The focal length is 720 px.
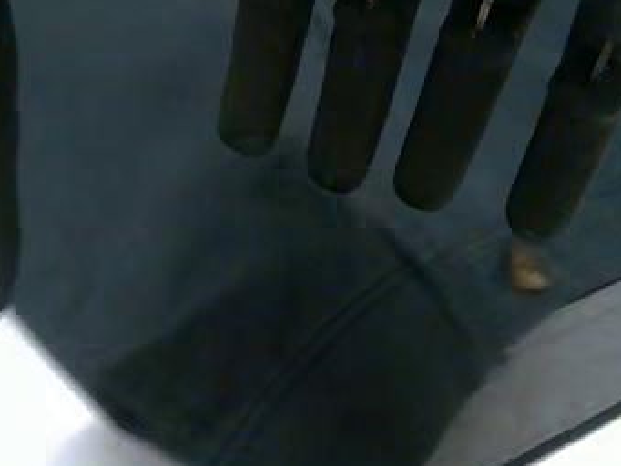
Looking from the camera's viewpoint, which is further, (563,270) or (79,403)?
(563,270)

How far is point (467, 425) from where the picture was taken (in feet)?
0.882

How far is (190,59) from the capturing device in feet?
1.109

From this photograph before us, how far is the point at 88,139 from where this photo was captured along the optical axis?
307 millimetres

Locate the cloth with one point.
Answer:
(279, 372)

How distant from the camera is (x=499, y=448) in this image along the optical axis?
26.8cm

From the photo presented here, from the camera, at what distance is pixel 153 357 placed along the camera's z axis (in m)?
0.254

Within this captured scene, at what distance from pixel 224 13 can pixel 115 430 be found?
0.210m

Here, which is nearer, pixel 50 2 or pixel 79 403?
pixel 79 403

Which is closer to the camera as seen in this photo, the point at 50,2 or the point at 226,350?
the point at 226,350

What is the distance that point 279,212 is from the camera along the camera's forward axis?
0.298 m

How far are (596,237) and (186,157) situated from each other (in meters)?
0.186

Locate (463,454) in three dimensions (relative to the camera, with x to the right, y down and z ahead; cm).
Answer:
(5.7, 8.2, 26.3)

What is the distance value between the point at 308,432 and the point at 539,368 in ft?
0.339

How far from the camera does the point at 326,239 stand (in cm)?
29.5

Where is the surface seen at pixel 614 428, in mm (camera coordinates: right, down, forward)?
(121, 78, 285)

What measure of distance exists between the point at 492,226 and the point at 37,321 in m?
0.193

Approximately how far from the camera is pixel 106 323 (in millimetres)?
260
